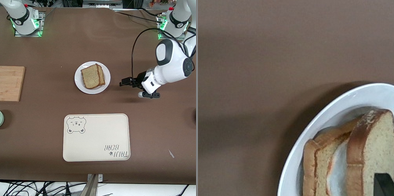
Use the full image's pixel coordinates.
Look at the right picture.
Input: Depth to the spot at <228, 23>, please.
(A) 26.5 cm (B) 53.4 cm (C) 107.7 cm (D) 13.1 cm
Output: (A) 26.5 cm
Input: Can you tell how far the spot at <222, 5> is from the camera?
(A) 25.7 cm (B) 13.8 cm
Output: (A) 25.7 cm
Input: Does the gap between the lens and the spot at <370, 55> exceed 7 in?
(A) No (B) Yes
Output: (B) Yes
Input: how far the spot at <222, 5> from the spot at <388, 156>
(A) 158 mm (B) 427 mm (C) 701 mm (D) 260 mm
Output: (D) 260 mm
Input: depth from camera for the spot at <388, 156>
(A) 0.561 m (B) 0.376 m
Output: (B) 0.376 m
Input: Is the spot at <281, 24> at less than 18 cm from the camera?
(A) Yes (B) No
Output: (B) No
